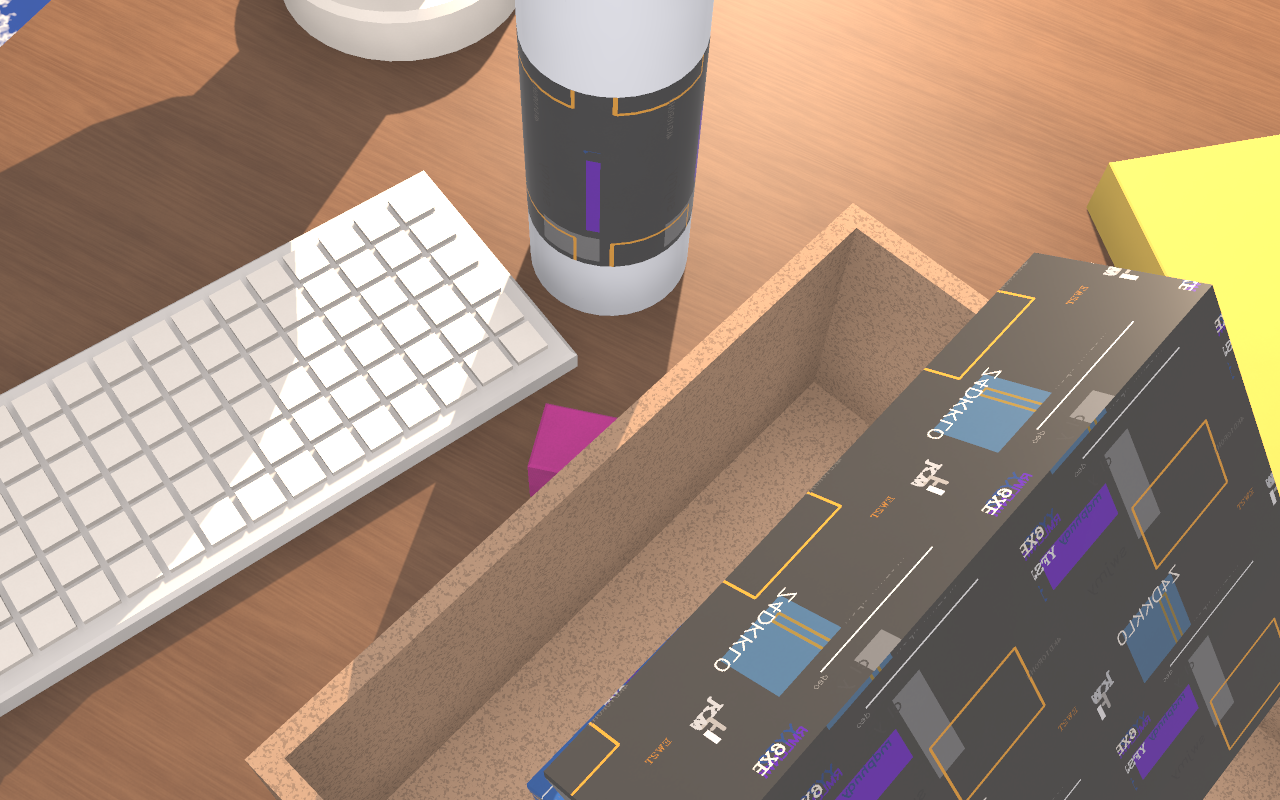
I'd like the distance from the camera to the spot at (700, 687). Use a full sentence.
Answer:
From the lens, the spot at (700, 687) is about 35.4 cm away.
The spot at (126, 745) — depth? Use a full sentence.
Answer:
The photo places the spot at (126, 745) at a depth of 54.6 cm.
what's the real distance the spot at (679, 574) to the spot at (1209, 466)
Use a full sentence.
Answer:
The estimated distance from the spot at (1209, 466) to the spot at (679, 574) is 24.8 cm.
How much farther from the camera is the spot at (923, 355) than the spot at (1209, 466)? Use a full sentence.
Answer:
The camera's distance to the spot at (923, 355) is greater than its distance to the spot at (1209, 466) by 16.5 cm.
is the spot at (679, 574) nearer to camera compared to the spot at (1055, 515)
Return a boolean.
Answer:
false
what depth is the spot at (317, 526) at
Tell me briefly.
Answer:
The depth of the spot at (317, 526) is 59.6 cm.
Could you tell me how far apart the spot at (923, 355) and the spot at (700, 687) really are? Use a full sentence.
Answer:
The spot at (700, 687) lies at a distance from the spot at (923, 355) of about 24.5 cm.
